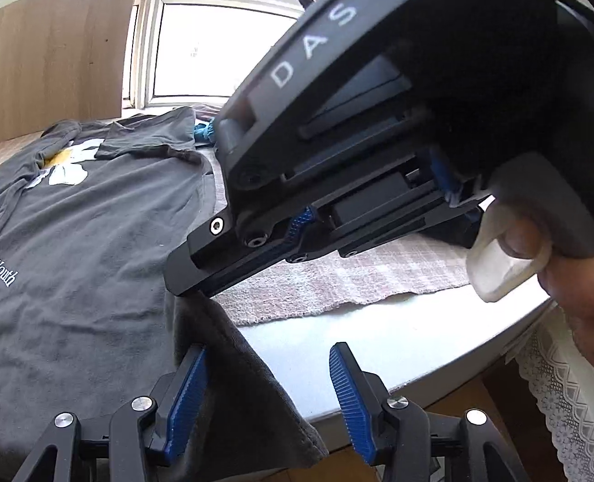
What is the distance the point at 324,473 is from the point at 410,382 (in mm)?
425

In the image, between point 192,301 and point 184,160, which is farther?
point 184,160

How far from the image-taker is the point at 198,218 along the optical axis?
234 millimetres

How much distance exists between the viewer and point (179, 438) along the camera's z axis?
6.0cm

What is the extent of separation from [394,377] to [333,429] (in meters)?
0.053

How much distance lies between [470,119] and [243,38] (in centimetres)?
79.0

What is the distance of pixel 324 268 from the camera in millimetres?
221

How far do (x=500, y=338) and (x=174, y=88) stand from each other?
865 mm

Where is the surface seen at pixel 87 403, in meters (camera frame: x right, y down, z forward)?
(-0.104, 0.079, 0.093)

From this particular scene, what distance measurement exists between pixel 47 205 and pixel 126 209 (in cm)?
10.0

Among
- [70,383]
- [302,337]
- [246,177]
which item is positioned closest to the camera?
[246,177]

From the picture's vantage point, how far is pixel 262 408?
0.109 meters

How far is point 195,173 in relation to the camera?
0.304m

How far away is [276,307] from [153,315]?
0.080m

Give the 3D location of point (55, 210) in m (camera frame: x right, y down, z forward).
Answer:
(-0.232, -0.039, 0.198)

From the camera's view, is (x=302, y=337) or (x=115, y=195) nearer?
(x=302, y=337)

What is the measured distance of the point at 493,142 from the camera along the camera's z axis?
1.89 inches

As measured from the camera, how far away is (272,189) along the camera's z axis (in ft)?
0.216

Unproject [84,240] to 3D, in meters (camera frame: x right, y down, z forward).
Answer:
(-0.177, -0.006, 0.186)

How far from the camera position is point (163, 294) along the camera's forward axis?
0.161 m

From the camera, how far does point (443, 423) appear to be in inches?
2.47

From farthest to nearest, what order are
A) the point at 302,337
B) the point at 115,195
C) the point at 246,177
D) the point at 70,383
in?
1. the point at 115,195
2. the point at 302,337
3. the point at 70,383
4. the point at 246,177
